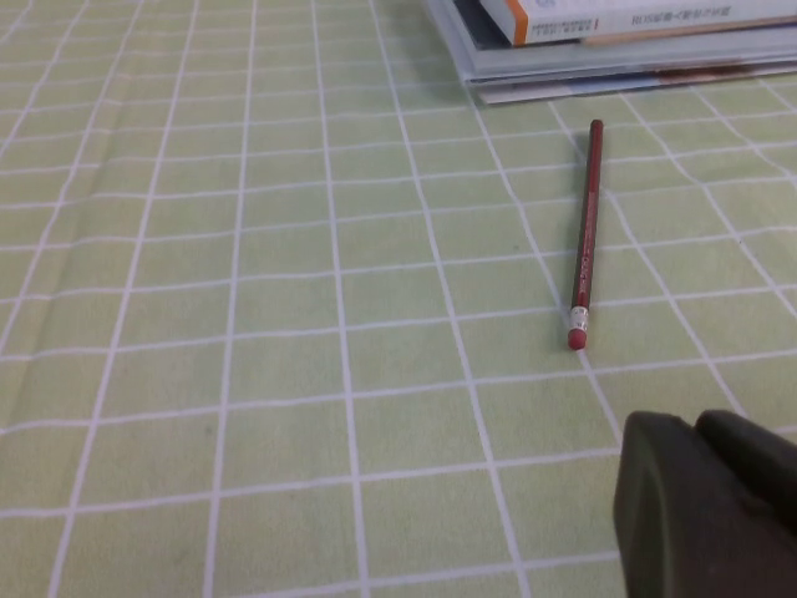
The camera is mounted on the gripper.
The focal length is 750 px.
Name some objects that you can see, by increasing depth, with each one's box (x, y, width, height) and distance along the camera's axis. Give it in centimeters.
- dark red pencil: [568, 120, 35, 230]; 32.4 cm
- stack of books: [426, 0, 371, 103]; 45.5 cm

